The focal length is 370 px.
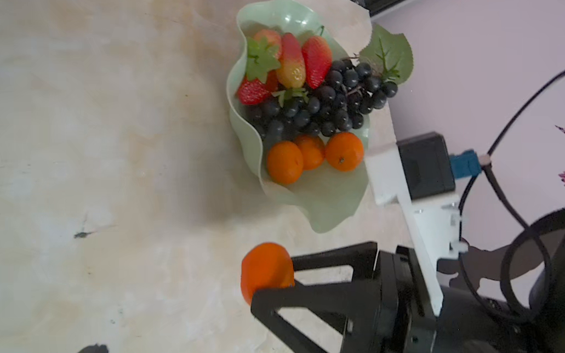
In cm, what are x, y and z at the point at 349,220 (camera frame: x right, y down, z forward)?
(9.4, 5.5, 51.2)

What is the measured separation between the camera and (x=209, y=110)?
0.350 meters

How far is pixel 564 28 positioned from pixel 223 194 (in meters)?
0.600

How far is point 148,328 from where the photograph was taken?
0.896 feet

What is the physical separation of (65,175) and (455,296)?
25.8 cm

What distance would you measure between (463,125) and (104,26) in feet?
2.030

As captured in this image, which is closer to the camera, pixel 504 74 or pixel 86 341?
pixel 86 341

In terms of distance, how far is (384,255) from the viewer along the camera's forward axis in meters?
0.254

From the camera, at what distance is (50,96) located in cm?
24.5

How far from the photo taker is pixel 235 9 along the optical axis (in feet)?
1.316

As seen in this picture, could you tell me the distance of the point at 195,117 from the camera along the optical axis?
0.336m

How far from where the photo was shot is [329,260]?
0.265 m

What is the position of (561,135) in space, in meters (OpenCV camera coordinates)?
(0.450, -0.063, 0.589)

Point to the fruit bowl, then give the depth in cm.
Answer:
(325,209), 38.6 cm

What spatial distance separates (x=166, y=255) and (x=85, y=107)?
0.120 meters

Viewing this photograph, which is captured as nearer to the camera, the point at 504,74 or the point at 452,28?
the point at 504,74

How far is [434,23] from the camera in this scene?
2.271ft

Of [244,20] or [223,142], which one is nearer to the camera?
[244,20]
